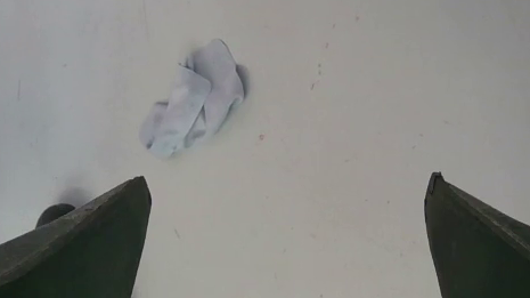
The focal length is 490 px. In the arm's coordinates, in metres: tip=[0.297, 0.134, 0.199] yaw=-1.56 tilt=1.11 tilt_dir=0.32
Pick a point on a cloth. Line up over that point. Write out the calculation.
Cloth: at (184, 121)
Going straight down, the gripper lands at: (442, 193)
Offset right in the picture ≈ -0.203 m
Offset up in the picture ≈ 0.059 m
Picture right, in the arm's axes = (cos(yaw), sin(yaw)) = (cos(-1.56), sin(-1.56)) = (0.011, -1.000)
Picture up, in the arm's axes = (-sin(yaw), cos(yaw)) = (1.000, 0.011)
Move = offset right * picture right + offset up * picture up = -0.203 * (0.011, -1.000) + 0.059 * (1.000, 0.011) = (0.057, 0.204) m
New position = tip + move = (0.297, 0.134) + (0.057, 0.204) = (0.354, 0.338) m
Distance to move = sqrt(0.057^2 + 0.204^2) = 0.212 m
Already lined up (within 0.02 m)? 0.212 >= 0.02, so no
